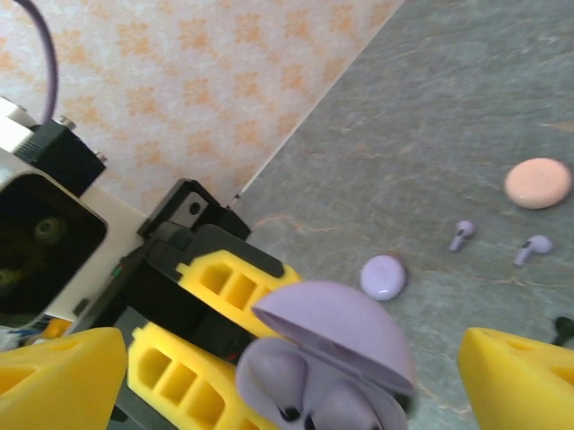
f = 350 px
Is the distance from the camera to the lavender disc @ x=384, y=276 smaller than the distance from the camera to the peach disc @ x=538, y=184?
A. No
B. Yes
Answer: A
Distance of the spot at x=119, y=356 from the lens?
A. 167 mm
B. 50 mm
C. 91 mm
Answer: C
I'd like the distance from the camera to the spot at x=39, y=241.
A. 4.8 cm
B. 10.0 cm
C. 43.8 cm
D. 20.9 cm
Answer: B
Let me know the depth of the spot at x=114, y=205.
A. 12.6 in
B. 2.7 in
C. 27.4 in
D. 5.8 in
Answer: D
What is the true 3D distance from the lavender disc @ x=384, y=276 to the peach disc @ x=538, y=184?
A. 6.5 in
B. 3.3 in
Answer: A
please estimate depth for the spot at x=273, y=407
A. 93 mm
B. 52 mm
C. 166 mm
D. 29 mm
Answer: A
